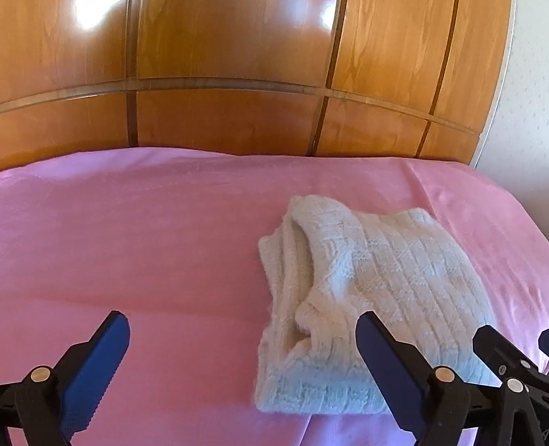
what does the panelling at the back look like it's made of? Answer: Glossy varnished wood
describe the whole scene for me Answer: A folded, fuzzy off-white cloth sits on a pink sheet or cover, right of center. Behind it is a curved, shiny brown panelled board, with a bit of pale wall at the right edge. Dark gripper fingers poke in from the bottom left and bottom right.
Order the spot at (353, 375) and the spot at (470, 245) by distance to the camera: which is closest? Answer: spot at (353, 375)
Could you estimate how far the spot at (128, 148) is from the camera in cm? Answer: 46.4
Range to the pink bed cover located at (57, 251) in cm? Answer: 25.9
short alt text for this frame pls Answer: Gripper view of folded pale cloth on pink bedding
